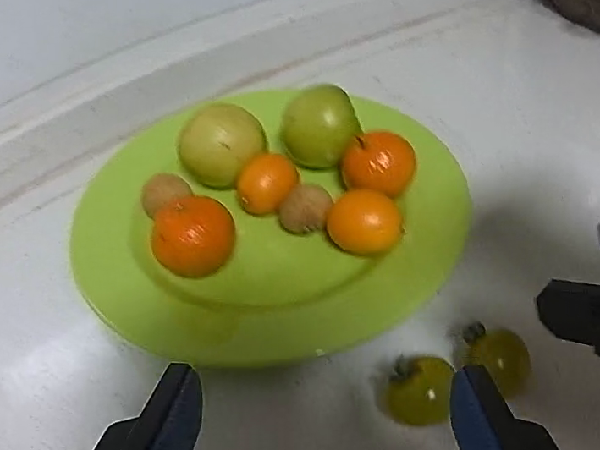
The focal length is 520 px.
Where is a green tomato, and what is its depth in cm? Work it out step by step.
Position in the image: (418, 386)
Edges: (413, 425), (421, 356)
Size in pixels = √((421 - 413)² + (425 - 356)²) = 69 px
Real size ≈ 2.7 cm
Distance from the camera = focal length × real size / size in pixels = 520 × 2.7 / 69 = 20.3 cm
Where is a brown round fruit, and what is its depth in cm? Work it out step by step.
Position in the image: (305, 207)
Edges: (294, 233), (314, 185)
Size in pixels = √((314 - 294)² + (233 - 185)²) = 52 px
Real size ≈ 2.6 cm
Distance from the camera = focal length × real size / size in pixels = 520 × 2.6 / 52 = 26.0 cm
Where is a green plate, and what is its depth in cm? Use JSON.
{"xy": [291, 299], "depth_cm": 24.7}
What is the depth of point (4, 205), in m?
0.32
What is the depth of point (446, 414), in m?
0.19
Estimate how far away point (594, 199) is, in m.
0.30
